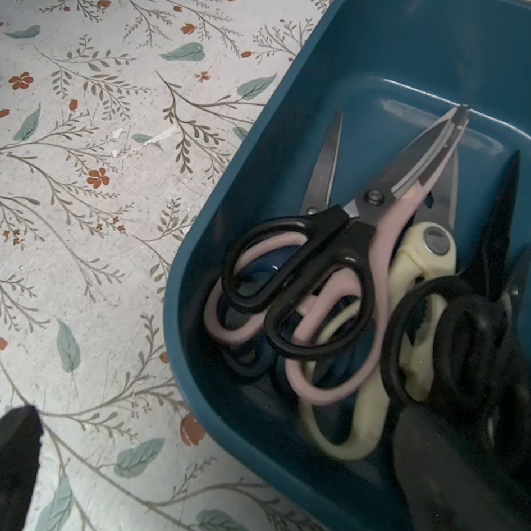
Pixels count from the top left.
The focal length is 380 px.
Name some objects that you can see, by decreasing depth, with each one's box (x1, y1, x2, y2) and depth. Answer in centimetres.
cream-handled scissors: [299, 153, 458, 461]; 19.6 cm
pink-handled scissors: [222, 106, 469, 405]; 17.6 cm

